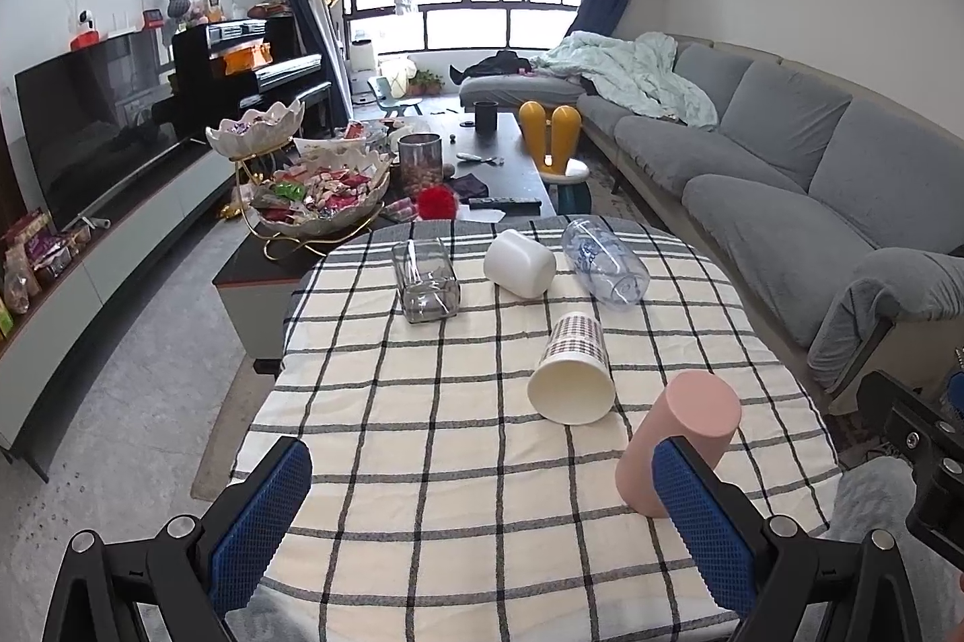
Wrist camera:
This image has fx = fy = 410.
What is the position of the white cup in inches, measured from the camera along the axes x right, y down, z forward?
1.7, -2.3, 18.2
